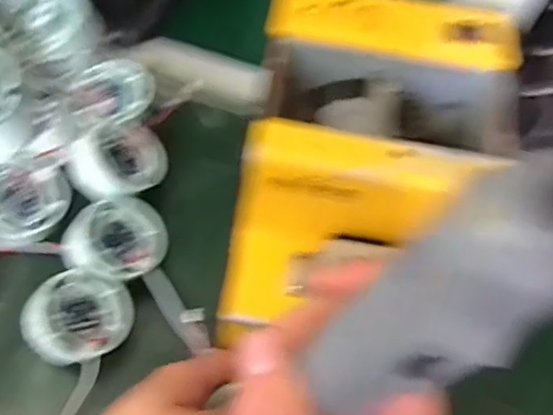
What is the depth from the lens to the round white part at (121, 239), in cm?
39.0
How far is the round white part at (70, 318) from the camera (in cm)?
36.4
